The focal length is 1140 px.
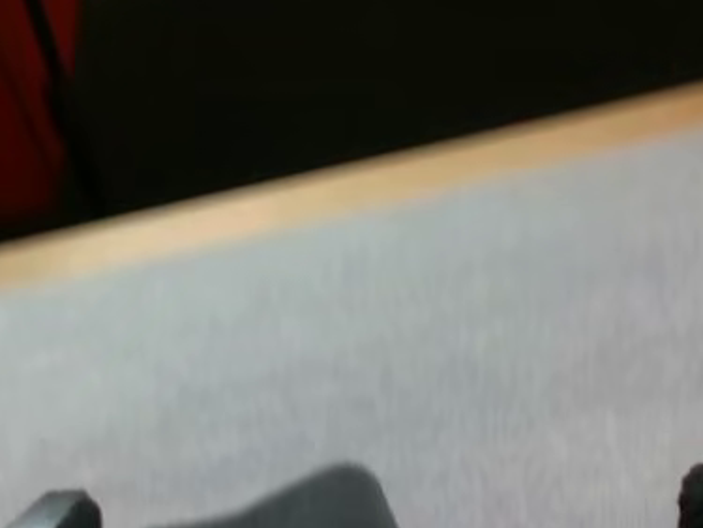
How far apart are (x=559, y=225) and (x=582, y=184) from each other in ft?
0.178

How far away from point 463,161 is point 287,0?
0.476 meters

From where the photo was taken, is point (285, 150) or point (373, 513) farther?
point (285, 150)

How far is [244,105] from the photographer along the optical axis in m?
1.316

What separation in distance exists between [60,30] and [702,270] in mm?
798

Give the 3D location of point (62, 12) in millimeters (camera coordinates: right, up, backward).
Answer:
(-310, 271, -1233)

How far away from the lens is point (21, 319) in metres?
0.777

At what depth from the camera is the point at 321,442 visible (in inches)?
25.06

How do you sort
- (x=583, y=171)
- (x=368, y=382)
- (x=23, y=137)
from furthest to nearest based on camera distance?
(x=23, y=137) > (x=583, y=171) > (x=368, y=382)

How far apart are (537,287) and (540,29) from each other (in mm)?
681

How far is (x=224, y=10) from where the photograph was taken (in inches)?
49.25

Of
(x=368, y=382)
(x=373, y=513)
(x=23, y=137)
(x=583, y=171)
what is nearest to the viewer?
(x=373, y=513)

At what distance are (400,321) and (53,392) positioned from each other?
0.220 metres

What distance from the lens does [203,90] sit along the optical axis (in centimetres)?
129.9

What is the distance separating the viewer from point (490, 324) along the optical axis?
2.290ft

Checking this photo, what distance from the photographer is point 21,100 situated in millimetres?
1288

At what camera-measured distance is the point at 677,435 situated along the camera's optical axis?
0.603 metres

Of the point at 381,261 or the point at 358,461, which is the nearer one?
the point at 358,461

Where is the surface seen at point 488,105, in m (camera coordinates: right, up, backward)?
(0.164, 0.190, -1.372)

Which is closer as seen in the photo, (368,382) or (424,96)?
(368,382)

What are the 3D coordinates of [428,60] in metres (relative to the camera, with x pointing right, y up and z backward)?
(0.089, 0.235, -1.324)

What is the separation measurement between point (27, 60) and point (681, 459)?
0.913 meters

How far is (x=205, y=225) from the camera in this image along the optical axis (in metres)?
0.841
